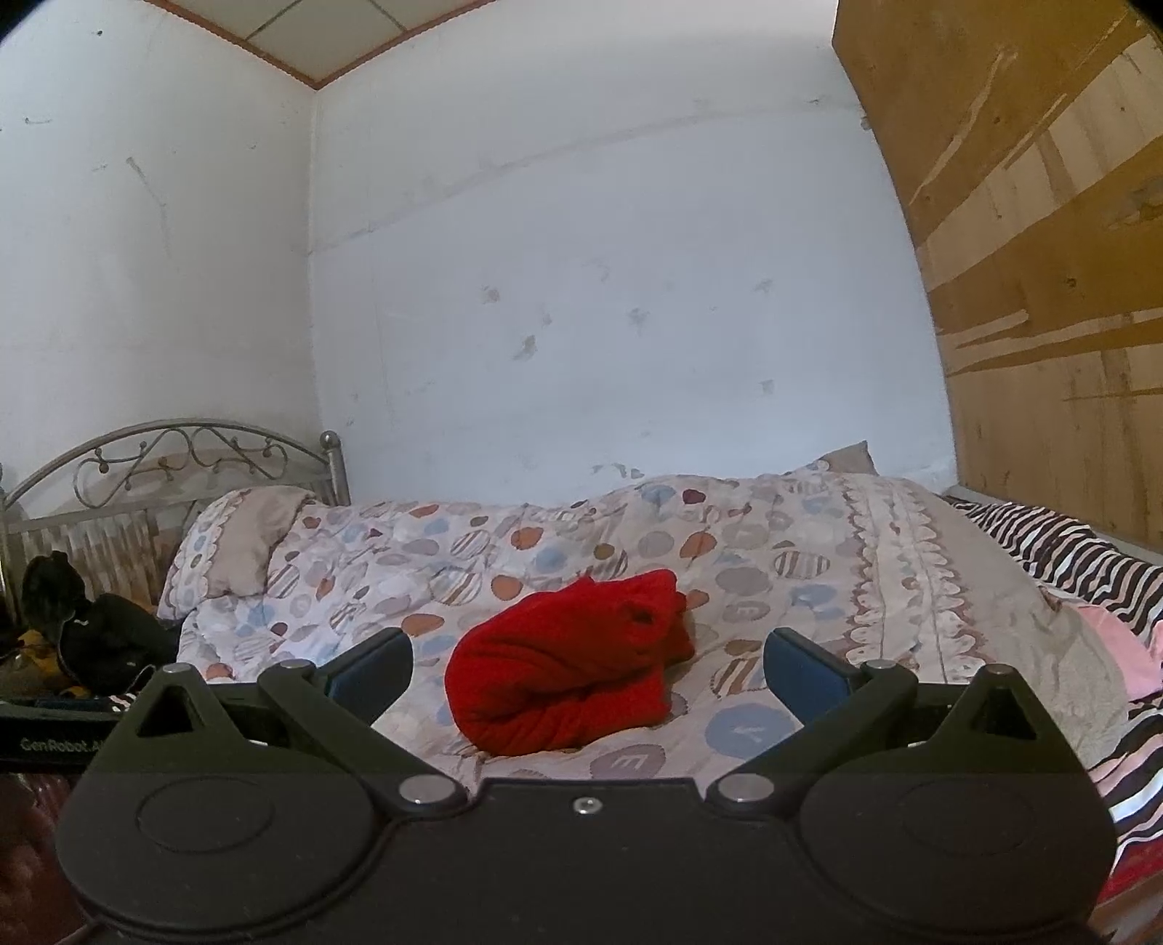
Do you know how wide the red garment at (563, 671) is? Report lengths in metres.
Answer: About 0.131 metres.
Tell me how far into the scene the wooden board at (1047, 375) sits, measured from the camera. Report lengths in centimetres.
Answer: About 83.2 centimetres.
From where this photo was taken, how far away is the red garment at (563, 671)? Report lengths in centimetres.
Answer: About 43.0 centimetres.
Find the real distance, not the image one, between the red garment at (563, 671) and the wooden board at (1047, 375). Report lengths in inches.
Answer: About 45.6 inches.
